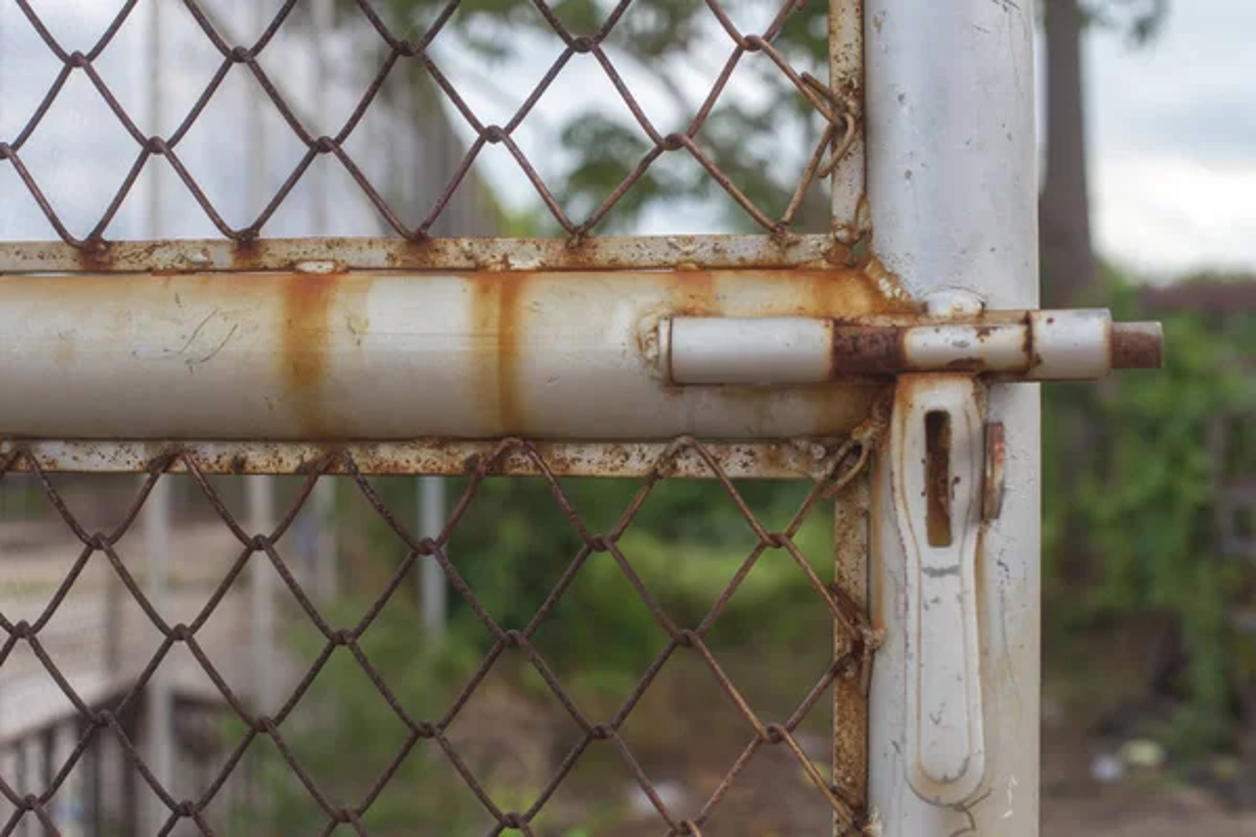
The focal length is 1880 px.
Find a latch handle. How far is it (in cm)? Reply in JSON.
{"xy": [940, 580], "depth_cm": 61.4}
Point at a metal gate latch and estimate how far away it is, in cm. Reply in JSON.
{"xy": [926, 463], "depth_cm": 62.0}
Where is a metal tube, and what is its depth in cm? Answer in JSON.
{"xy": [903, 348], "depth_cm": 61.7}
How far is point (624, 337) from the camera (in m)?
0.642
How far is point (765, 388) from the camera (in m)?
0.643
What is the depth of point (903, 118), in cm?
63.6
